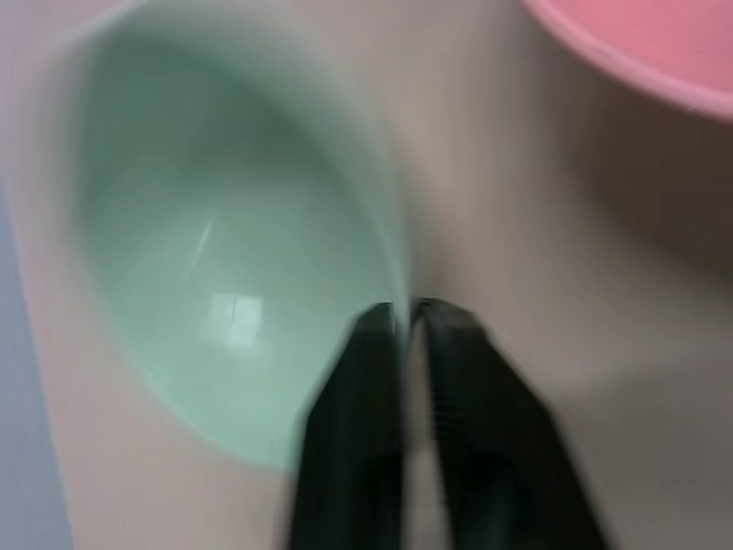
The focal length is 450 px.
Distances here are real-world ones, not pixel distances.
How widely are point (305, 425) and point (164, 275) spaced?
0.382 feet

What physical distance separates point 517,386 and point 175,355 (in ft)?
0.434

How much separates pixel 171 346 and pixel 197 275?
0.028m

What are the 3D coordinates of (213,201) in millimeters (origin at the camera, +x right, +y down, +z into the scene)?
(-52, -26, 152)

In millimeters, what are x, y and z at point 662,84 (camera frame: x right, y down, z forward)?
(49, -32, 74)

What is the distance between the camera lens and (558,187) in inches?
5.12

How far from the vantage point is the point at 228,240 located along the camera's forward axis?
15.5 cm

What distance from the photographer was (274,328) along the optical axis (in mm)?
153

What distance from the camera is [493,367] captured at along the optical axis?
0.237 ft

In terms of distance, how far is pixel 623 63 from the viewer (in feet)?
0.246

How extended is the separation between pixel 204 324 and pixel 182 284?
0.65 inches

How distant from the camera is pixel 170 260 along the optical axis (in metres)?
0.161

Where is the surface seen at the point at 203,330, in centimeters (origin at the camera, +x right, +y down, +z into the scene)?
(-5.9, 1.9, 16.2)

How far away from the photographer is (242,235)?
0.503 feet

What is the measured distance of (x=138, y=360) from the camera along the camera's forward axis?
0.168 meters

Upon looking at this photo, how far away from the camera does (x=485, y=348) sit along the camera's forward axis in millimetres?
75
